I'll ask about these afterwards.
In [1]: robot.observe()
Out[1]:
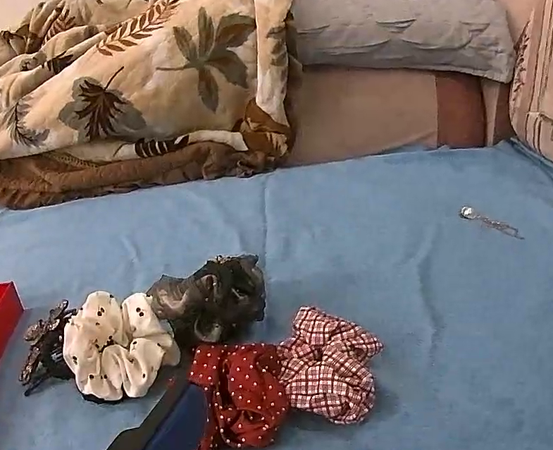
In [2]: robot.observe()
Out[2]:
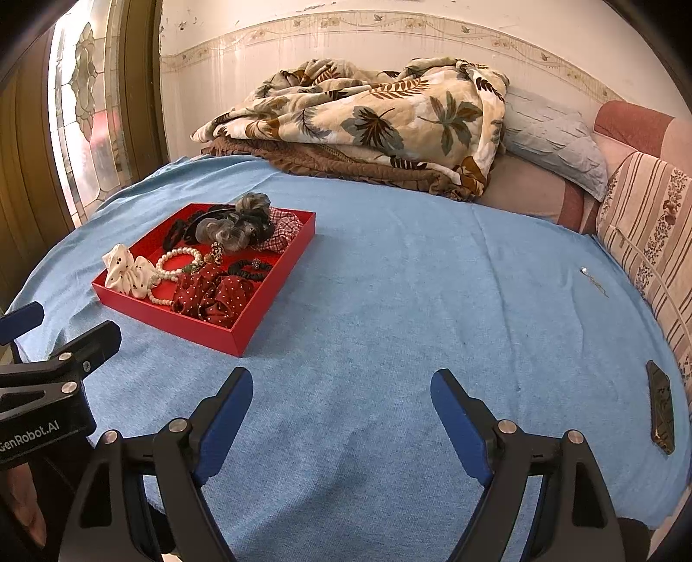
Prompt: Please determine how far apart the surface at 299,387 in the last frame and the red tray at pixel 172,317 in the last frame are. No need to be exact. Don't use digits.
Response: Thirteen centimetres

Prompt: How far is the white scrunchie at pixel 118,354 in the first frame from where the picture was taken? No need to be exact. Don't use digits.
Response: Thirty centimetres

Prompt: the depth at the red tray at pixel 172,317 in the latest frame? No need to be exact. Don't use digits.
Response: Twenty-one centimetres

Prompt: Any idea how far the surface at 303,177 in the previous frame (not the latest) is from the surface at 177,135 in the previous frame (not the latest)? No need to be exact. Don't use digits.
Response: Twenty-one centimetres

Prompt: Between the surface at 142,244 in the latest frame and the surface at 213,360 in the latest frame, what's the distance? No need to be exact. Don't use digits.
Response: Twenty-four centimetres

